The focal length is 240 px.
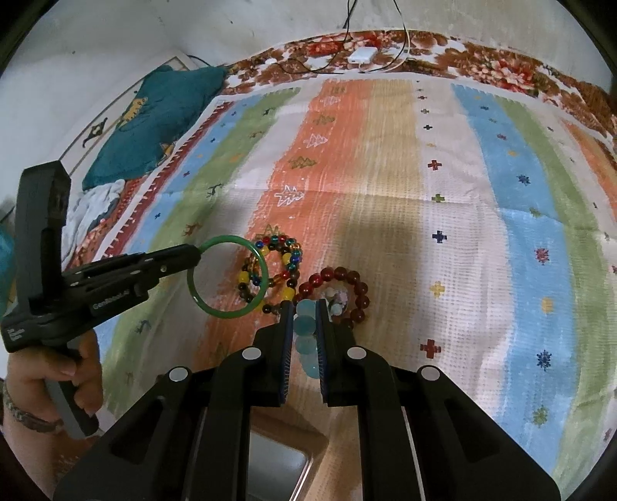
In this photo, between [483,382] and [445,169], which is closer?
[483,382]

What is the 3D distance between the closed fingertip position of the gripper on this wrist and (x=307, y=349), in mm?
18

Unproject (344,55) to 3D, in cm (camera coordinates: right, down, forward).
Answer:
(12.0, -64.4, 57.0)

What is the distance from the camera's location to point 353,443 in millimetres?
148

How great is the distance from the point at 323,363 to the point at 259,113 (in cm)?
57.3

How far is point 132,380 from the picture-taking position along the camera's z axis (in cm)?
21.8

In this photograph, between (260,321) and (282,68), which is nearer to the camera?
(260,321)

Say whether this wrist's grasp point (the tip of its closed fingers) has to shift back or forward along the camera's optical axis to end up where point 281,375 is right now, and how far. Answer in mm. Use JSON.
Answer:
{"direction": "back", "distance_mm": 62}

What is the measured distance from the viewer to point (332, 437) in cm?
15.7

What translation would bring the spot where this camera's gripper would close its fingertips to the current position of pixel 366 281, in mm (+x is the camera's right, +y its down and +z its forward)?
(57, -9, 97)

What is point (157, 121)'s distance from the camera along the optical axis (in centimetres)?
53.3

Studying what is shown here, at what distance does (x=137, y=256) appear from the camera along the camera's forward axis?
16.7 centimetres

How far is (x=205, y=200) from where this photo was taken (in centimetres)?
36.4

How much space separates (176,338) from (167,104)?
766mm

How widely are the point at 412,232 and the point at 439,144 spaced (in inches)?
7.09

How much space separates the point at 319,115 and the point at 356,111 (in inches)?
2.91

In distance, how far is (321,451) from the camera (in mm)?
138

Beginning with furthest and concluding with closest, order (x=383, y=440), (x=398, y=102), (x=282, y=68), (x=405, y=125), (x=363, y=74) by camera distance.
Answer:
(x=282, y=68)
(x=363, y=74)
(x=398, y=102)
(x=405, y=125)
(x=383, y=440)

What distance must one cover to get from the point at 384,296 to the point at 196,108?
782mm

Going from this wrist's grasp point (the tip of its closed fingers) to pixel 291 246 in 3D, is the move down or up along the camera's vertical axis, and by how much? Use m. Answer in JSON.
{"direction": "up", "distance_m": 0.043}

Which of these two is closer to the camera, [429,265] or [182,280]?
[429,265]

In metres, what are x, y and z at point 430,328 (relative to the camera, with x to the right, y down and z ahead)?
(0.110, 0.068, 0.184)

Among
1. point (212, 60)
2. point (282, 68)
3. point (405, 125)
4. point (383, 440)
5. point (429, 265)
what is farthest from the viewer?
point (212, 60)

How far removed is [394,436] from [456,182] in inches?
11.90

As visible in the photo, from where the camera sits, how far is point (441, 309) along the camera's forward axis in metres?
0.190

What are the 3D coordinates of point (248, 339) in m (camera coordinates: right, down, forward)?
(-0.060, 0.088, 0.224)

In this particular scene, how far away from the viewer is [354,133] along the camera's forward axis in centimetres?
35.4
